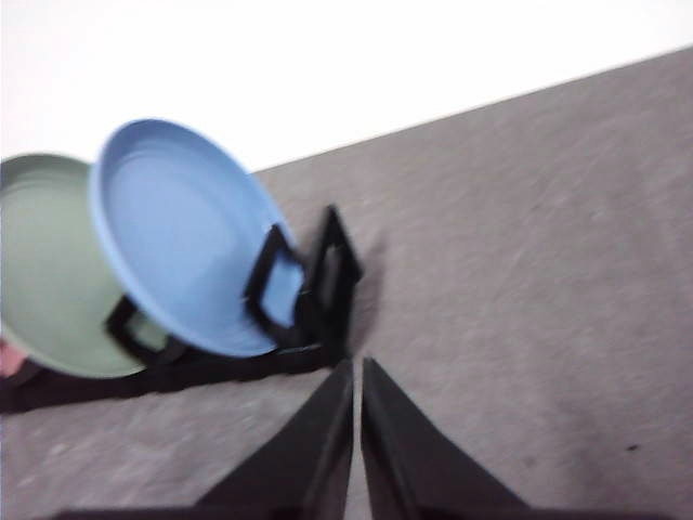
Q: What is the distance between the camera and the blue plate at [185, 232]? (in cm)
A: Close to 38.5 cm.
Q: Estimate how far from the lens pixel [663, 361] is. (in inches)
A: Looks like 11.3 in.
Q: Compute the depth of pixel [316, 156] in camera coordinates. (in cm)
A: The camera is 73.1 cm from pixel [316, 156].
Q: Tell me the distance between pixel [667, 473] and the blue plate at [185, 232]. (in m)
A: It's about 0.345 m.
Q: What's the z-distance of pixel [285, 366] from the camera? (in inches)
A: It's about 14.9 in away.
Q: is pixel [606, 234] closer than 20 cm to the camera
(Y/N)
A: N
